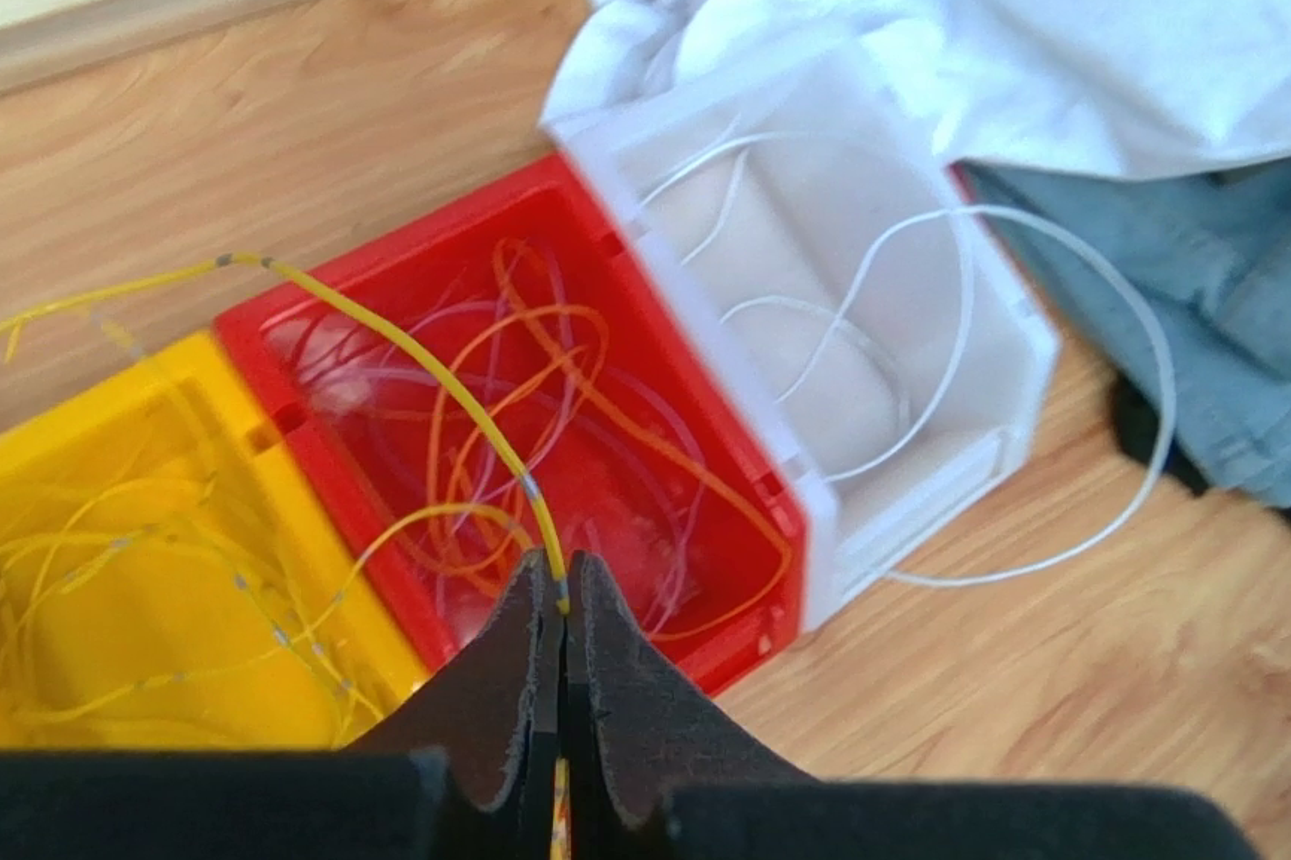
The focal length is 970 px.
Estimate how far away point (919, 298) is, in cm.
36.6
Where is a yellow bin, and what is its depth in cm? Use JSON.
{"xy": [102, 568], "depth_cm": 31.4}
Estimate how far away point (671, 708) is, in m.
0.087
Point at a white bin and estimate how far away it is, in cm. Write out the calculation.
Pixel: (825, 173)
Edges: (720, 71), (949, 520)
Size in pixels = sqrt((949 - 720)^2 + (520 - 71)^2) = 504 px
Real size: about 18.2 cm
Distance from the camera = focal length * real size / size in pixels = 970 * 18.2 / 504 = 35.0 cm
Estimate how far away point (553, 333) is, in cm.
31.8
